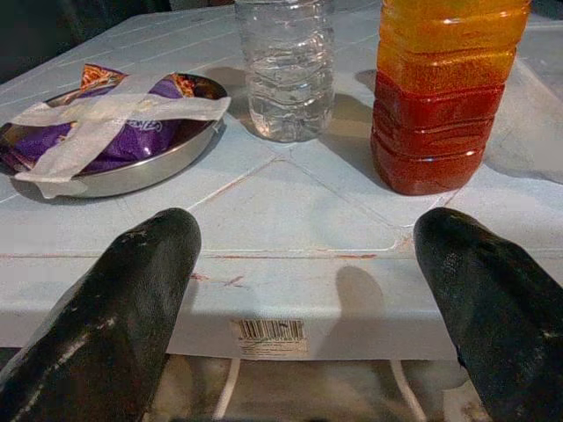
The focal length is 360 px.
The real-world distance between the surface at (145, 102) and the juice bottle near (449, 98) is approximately 19.1cm.
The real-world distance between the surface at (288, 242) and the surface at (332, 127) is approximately 12.0cm.
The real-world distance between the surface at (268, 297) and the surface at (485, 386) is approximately 9.7cm.
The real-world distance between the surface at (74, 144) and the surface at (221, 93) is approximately 10.7cm.
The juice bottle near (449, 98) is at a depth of 16.1cm.
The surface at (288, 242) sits 17.9cm from the camera.
